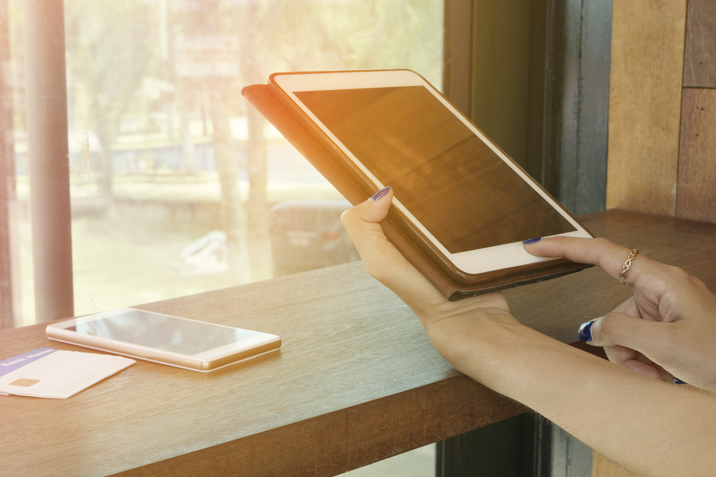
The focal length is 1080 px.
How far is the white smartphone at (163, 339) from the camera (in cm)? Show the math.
Edge pixels: (46, 327), (280, 345)
Actual size parallel to the image plane ≈ 17.6 cm
Size in pixels = √((280 - 46)² + (345 - 327)²) = 235 px
Distance from the camera = focal length × actual size / size in pixels = 1080 × 17.6 / 235 = 80.9 cm
